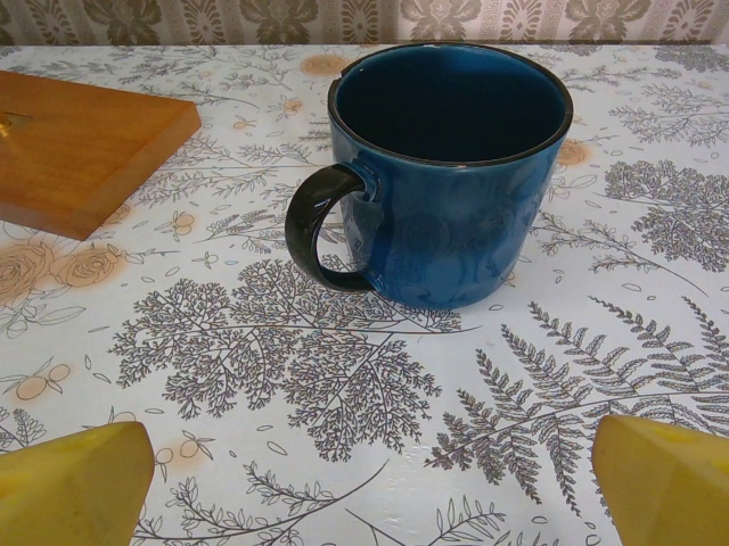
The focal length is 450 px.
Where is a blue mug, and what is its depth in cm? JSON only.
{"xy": [449, 131], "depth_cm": 20.5}
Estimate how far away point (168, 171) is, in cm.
27.7
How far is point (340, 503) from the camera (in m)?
0.15
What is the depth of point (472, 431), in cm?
16.8
